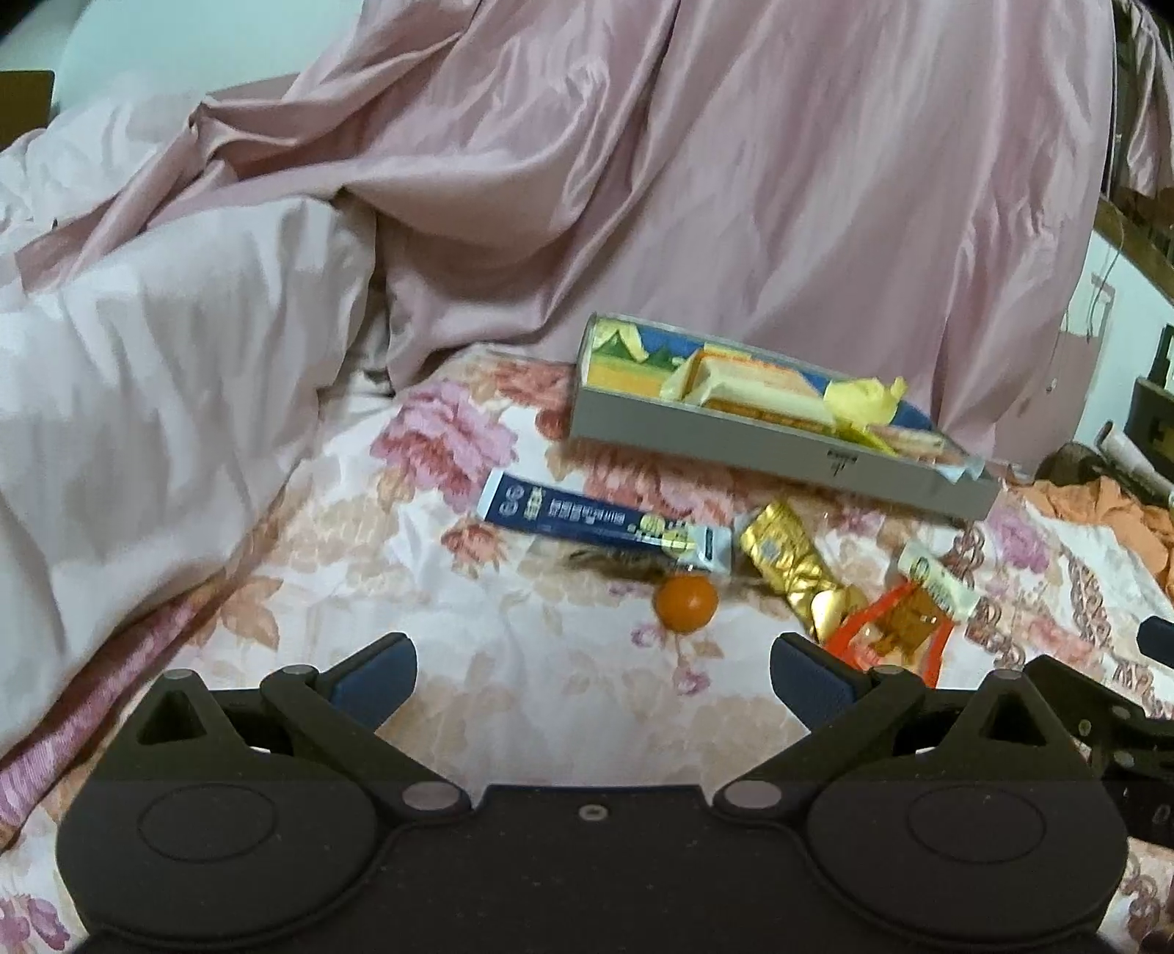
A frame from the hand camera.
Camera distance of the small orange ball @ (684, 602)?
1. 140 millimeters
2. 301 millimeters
2. 301 millimeters
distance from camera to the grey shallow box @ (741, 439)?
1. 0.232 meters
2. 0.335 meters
2. 0.335 meters
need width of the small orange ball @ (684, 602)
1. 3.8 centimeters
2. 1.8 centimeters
1. 3.8 centimeters
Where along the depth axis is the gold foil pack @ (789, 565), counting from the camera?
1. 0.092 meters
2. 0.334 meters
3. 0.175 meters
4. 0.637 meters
2. 0.334 meters
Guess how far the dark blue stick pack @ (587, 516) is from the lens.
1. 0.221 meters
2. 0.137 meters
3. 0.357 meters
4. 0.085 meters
3. 0.357 meters
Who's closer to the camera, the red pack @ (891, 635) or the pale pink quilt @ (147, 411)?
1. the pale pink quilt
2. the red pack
1. the pale pink quilt
